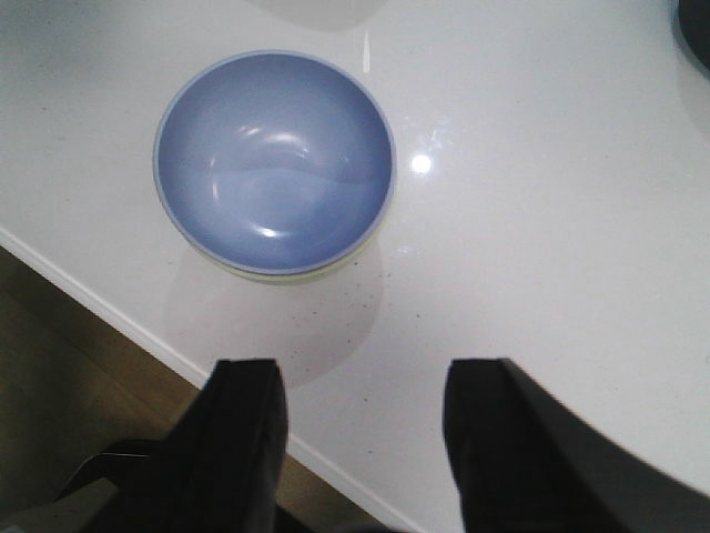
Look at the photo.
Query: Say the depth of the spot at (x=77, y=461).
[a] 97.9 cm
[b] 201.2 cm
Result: [a] 97.9 cm
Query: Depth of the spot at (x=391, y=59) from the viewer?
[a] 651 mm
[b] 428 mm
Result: [b] 428 mm
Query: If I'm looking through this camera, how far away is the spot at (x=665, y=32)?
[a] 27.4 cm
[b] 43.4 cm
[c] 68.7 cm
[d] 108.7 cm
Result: [b] 43.4 cm
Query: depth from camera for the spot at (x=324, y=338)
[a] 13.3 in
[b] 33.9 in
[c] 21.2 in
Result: [a] 13.3 in
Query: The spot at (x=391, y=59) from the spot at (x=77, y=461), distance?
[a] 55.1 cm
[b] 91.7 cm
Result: [b] 91.7 cm
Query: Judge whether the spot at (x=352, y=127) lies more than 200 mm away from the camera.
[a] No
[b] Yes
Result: [b] Yes
